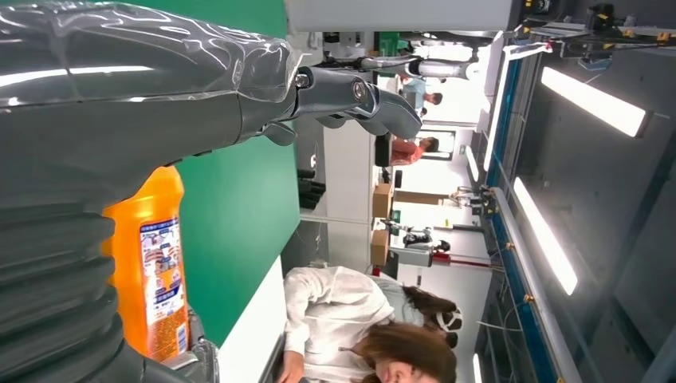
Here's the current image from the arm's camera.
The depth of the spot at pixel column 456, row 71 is one hundred forty-four centimetres.
